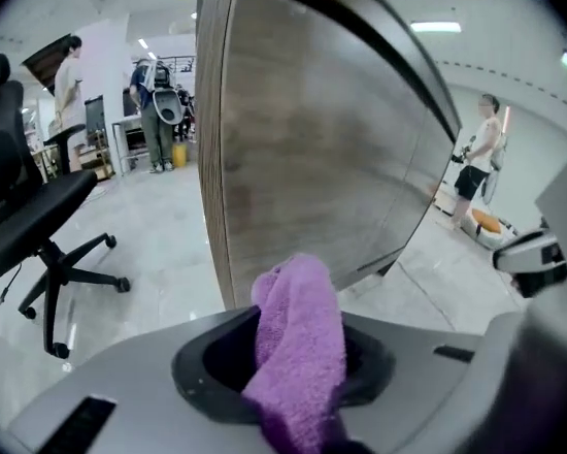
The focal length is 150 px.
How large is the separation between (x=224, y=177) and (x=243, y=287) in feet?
0.581

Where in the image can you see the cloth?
(296, 355)

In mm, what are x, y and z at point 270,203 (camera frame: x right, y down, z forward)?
(-14, -26, 174)

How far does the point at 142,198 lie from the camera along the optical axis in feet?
3.630

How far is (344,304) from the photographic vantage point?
591 millimetres

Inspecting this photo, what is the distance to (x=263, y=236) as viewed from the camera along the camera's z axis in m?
0.197

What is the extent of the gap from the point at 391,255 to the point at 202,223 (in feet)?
3.455

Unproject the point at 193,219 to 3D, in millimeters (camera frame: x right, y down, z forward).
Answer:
(-617, -56, 975)

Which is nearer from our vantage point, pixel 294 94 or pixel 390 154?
pixel 294 94

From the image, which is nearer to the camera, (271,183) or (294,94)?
(294,94)

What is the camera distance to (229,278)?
212mm

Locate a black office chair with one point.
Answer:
(5,206)

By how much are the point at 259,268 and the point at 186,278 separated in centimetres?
55.5

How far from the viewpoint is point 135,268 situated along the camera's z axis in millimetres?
571

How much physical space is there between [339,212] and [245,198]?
0.157 m

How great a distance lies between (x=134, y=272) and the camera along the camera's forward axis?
55.1cm

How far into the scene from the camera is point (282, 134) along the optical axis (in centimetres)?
13.5

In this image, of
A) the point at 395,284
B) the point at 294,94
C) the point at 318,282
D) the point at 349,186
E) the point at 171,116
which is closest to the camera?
the point at 318,282

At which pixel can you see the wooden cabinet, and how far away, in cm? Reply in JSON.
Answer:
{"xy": [325, 165], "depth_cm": 17.9}

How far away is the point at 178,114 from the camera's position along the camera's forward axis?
4.426 feet
